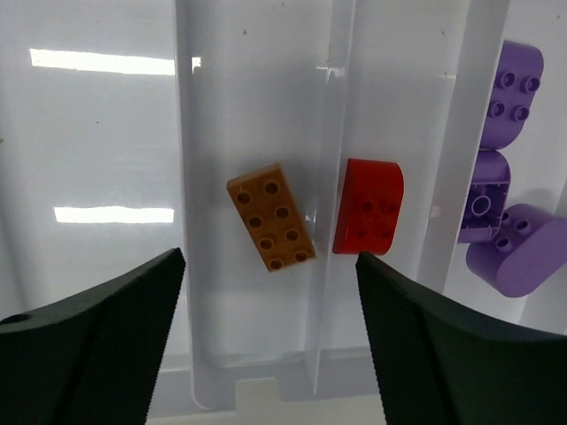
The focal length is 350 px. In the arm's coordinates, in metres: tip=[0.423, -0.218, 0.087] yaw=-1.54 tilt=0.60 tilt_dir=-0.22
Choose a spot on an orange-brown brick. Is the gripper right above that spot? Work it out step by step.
Orange-brown brick: at (260, 194)
Spot straight below the gripper: (258, 223)
Gap right in the picture ≈ 0.001 m
Gap up in the picture ≈ 0.016 m
Picture right, in the arm's axes = (cos(yaw), sin(yaw)) = (cos(-1.54), sin(-1.54)) = (0.031, -1.000)
Picture up, in the arm's axes = (-sin(yaw), cos(yaw)) = (1.000, 0.031)
Move = gap right × picture right + gap up × picture up = 0.001 × (0.031, -1.000) + 0.016 × (1.000, 0.031) = (0.016, -0.001) m
New position = tip + move = (0.423, -0.218) + (0.016, -0.001) = (0.439, -0.219) m
Length of the move = √(0.016² + (-0.001)²) = 0.016 m
Lined up (within 0.02 m)? 0.016 < 0.02, so yes
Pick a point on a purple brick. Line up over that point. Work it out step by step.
Purple brick: at (526, 251)
Spot straight below the gripper: (258, 223)
Gap right in the picture ≈ 0.168 m
Gap up in the picture ≈ -0.024 m
Picture right, in the arm's axes = (cos(yaw), sin(yaw)) = (cos(-1.54), sin(-1.54)) = (0.031, -1.000)
Picture up, in the arm's axes = (-sin(yaw), cos(yaw)) = (1.000, 0.031)
Move = gap right × picture right + gap up × picture up = 0.168 × (0.031, -1.000) + (-0.024) × (1.000, 0.031) = (-0.019, -0.169) m
New position = tip + move = (0.423, -0.218) + (-0.019, -0.169) = (0.404, -0.387) m
Length of the move = √((-0.019)² + (-0.169)²) = 0.170 m
Lined up to begin with (within 0.02 m)? 0.170 ≥ 0.02, so no
